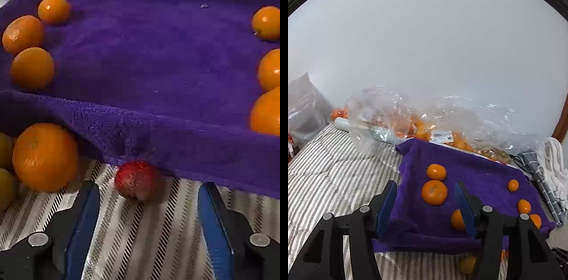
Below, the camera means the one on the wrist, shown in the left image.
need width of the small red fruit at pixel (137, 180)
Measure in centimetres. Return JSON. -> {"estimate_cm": 2.2}
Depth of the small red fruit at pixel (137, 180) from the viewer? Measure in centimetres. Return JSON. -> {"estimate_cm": 13.0}
